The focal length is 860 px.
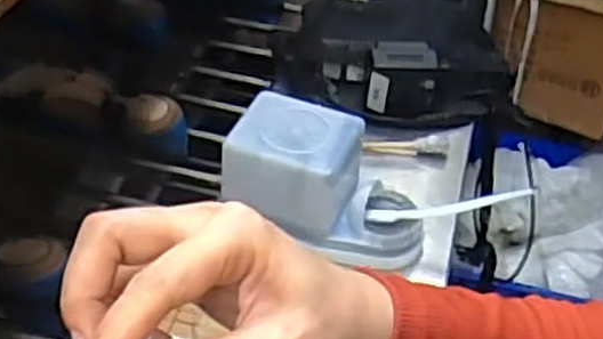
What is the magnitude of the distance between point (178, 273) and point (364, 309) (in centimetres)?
8.1

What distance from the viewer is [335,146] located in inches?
30.87

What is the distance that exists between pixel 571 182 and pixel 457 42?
707 mm

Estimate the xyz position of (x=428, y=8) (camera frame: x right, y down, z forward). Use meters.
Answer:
(0.152, -0.192, 1.026)

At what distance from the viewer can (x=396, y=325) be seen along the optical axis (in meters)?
0.341

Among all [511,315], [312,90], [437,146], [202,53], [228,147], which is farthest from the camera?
[202,53]

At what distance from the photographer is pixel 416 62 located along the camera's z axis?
0.966 metres

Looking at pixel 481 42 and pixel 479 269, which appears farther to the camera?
pixel 479 269

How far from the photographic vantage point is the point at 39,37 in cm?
109.8

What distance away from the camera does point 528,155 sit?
1.715m

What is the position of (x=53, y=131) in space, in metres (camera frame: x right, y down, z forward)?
(-0.284, -0.043, 0.983)

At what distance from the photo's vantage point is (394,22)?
100.7cm

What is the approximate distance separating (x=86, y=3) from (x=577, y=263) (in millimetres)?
934

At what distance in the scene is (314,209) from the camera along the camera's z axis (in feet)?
2.584

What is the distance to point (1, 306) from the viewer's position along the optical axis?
777 millimetres

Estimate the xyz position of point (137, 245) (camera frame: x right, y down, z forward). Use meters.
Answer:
(-0.058, 0.027, 0.304)

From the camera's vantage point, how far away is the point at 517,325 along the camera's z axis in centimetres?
38.2

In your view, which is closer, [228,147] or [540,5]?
[228,147]

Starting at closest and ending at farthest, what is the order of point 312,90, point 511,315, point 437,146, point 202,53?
1. point 511,315
2. point 437,146
3. point 312,90
4. point 202,53

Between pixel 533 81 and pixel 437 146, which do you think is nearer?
pixel 437 146

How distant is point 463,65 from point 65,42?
510 mm

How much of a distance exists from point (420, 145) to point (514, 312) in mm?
567

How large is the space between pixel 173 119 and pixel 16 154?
0.197 m
